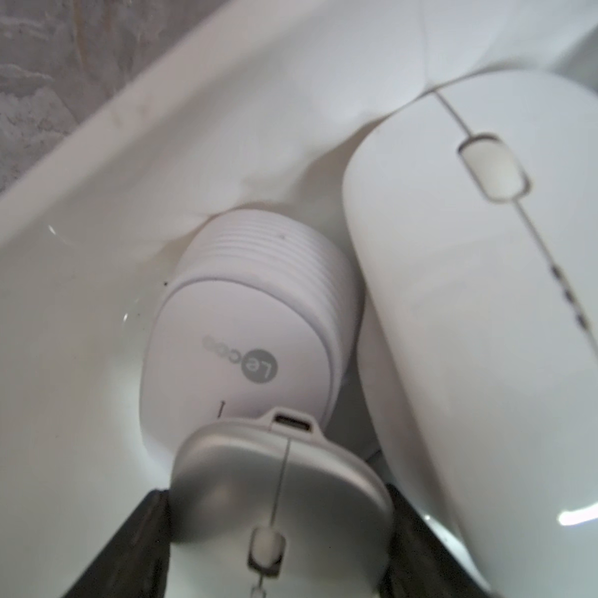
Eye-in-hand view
Euclidean distance, fingertips → the white mouse located at (565, 297), in cm? Answer in a sentence. The distance from the fingertips to the white mouse located at (565, 297) is 8.2 cm.
